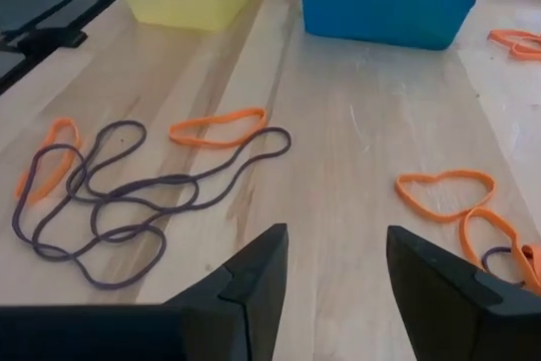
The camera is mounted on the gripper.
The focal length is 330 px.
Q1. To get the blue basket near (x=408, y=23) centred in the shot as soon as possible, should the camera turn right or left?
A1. Right

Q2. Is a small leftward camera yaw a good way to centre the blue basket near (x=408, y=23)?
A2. No

